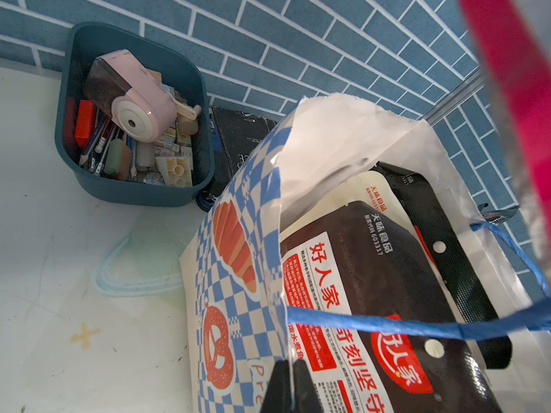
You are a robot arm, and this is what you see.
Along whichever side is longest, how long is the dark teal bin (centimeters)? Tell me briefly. Tip to tip, the dark teal bin measures about 23.8 centimetres.
